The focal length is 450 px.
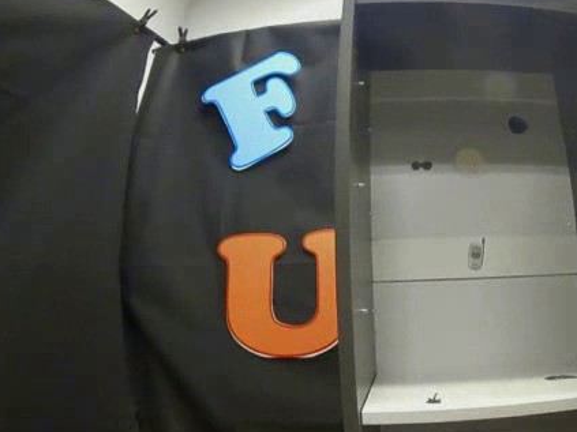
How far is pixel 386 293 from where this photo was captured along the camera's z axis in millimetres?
641

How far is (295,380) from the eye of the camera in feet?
2.723

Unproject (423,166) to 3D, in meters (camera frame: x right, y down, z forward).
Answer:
(0.215, -0.095, 0.686)

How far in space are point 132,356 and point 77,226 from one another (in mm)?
352

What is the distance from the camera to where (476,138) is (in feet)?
2.237

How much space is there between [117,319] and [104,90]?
0.613 metres

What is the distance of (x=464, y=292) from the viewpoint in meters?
0.611

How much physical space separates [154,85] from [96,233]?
496 mm

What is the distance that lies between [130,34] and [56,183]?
51.1 centimetres

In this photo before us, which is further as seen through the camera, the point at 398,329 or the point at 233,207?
the point at 233,207

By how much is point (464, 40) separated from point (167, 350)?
2.961 ft

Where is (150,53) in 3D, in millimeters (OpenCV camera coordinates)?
(-443, -551, 1191)

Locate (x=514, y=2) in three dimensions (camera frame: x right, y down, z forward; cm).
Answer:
(26.9, -34.6, 47.0)

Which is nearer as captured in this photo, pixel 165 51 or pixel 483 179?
pixel 483 179

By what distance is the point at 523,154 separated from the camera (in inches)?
25.71

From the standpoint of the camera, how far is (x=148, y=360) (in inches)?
37.14

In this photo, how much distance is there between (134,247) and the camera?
3.295 feet

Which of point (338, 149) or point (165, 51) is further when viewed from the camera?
point (165, 51)

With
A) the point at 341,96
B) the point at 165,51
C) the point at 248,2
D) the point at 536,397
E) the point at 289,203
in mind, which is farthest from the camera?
the point at 248,2

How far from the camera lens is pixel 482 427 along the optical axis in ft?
1.785

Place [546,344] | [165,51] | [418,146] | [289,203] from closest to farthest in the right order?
[546,344]
[418,146]
[289,203]
[165,51]

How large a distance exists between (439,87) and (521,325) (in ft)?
1.618

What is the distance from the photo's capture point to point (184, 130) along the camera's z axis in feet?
3.600
